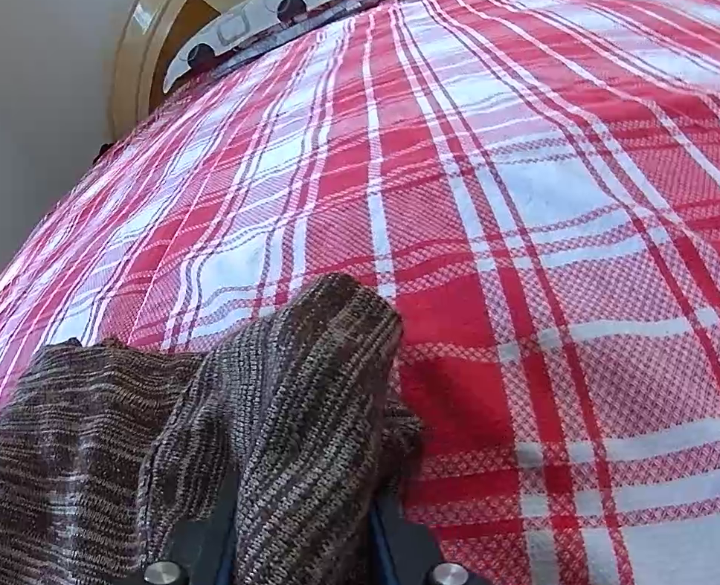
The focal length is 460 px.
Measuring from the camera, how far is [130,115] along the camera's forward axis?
5.102 ft

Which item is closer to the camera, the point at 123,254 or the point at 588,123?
the point at 588,123

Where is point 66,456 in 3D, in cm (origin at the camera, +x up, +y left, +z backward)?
(-6.0, 11.3, -14.1)

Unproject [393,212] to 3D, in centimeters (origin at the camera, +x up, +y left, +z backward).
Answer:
(3.8, -1.6, -21.6)

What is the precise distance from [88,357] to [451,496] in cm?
16.2

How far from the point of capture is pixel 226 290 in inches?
8.96

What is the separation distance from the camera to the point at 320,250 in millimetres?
216

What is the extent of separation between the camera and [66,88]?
149.5 centimetres

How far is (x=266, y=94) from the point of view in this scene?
624 millimetres

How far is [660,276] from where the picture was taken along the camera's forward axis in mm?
130

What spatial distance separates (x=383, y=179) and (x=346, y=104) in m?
0.186

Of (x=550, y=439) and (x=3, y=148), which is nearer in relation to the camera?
(x=550, y=439)

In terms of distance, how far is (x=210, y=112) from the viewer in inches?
27.51

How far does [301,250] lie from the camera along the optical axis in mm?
224

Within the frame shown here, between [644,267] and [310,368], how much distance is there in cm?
11.7

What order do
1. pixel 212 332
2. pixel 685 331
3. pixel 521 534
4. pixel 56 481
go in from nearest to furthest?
pixel 521 534 < pixel 685 331 < pixel 56 481 < pixel 212 332

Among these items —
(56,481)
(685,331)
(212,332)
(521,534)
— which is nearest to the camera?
(521,534)

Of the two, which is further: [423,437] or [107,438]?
[107,438]

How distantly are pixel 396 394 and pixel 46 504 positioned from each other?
0.137m

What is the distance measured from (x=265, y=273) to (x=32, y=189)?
2.067m

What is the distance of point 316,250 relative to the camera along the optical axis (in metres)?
0.218

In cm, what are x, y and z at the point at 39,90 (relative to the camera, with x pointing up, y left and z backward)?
(95.8, 132.2, -148.6)

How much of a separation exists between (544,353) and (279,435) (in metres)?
0.081
